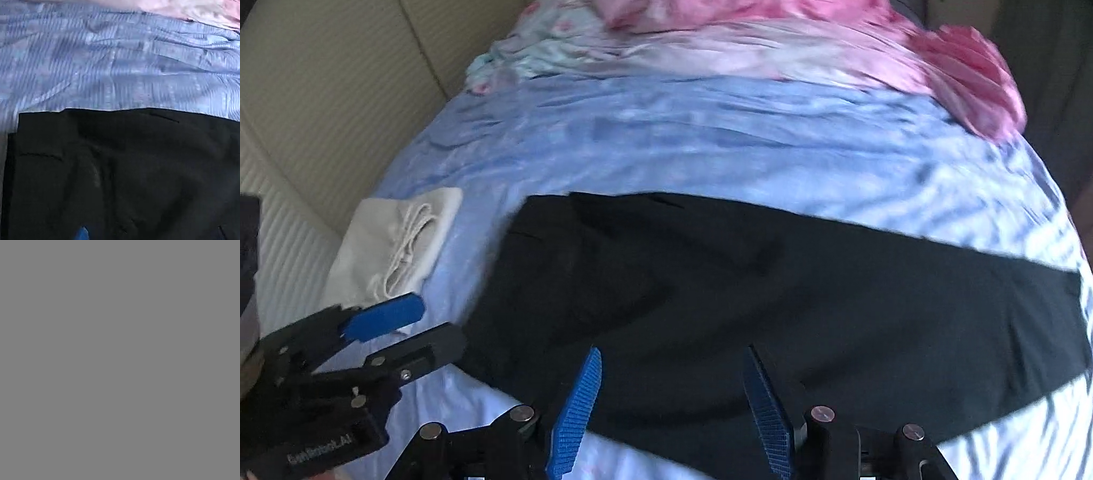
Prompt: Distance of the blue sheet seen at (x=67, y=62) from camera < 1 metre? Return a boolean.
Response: True

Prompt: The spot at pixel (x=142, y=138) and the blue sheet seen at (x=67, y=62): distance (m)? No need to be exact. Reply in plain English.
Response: As the crow flies, the spot at pixel (x=142, y=138) to the blue sheet seen at (x=67, y=62) is 0.19 metres.

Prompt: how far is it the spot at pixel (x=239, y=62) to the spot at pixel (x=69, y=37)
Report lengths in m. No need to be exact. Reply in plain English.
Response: Measured in 3D, the distance from the spot at pixel (x=239, y=62) to the spot at pixel (x=69, y=37) is 0.35 metres.

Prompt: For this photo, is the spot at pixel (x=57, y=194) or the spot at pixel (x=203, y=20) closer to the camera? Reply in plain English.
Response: Out of the spot at pixel (x=57, y=194) and the spot at pixel (x=203, y=20), closest to the camera is the spot at pixel (x=57, y=194).

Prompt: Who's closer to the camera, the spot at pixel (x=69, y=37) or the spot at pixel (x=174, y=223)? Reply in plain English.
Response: Depth-wise, of the spot at pixel (x=69, y=37) and the spot at pixel (x=174, y=223), the nearer is the spot at pixel (x=174, y=223).

